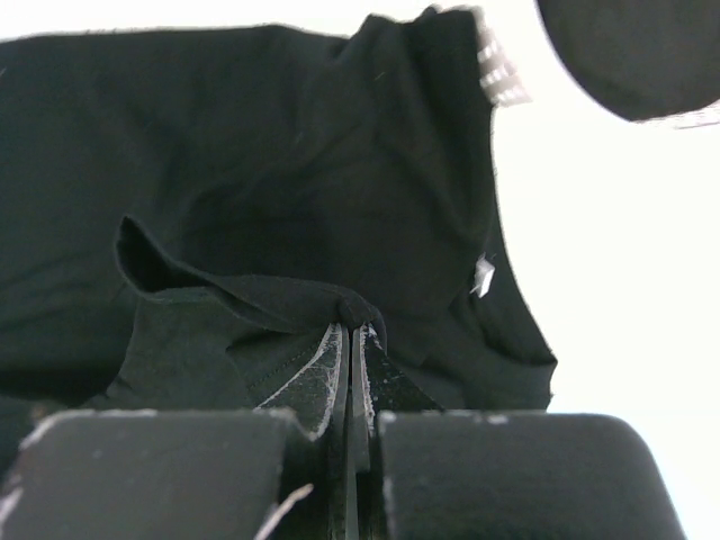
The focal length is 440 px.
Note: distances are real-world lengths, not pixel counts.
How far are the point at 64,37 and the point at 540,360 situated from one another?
308 millimetres

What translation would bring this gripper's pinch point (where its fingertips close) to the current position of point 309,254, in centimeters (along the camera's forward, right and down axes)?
(9.0, -2.4, -3.0)

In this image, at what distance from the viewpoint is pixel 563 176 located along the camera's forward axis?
0.263 meters

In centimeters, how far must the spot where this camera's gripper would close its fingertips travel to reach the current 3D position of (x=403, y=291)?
10.1

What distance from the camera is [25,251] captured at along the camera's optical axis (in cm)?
21.6

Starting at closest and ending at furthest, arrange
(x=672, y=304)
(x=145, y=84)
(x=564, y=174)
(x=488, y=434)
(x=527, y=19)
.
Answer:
(x=488, y=434) < (x=527, y=19) < (x=145, y=84) < (x=564, y=174) < (x=672, y=304)

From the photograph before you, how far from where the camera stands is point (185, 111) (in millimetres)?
215

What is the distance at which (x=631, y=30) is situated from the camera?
0.736ft

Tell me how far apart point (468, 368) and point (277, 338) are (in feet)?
0.380

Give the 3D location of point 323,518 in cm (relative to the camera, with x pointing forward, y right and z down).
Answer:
(6.0, -0.5, 3.4)

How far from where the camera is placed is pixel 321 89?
224 millimetres

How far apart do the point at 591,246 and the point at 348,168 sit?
0.526ft

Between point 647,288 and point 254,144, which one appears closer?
point 254,144

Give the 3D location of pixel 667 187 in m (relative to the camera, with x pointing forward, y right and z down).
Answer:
(0.275, 0.196, -0.053)

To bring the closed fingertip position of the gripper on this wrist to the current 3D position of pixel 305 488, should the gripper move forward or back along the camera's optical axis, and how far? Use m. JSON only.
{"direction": "back", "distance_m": 0.102}

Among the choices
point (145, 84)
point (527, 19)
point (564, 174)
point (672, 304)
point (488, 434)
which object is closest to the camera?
point (488, 434)

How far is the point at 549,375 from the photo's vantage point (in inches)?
10.67

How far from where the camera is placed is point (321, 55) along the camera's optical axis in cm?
22.5

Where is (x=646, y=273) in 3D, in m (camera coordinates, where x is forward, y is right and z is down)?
(0.282, 0.187, 0.002)

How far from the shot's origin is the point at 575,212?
267mm

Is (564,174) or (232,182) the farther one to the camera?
(564,174)

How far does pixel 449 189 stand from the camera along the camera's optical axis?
0.237 m

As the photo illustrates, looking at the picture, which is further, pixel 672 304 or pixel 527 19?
pixel 672 304

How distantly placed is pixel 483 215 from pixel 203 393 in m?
0.178

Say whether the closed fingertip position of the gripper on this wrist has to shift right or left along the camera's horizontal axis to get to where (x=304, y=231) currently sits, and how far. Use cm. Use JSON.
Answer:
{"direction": "left", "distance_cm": 2.7}

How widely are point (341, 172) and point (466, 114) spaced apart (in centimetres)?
7.2

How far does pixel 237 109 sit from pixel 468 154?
4.78 inches
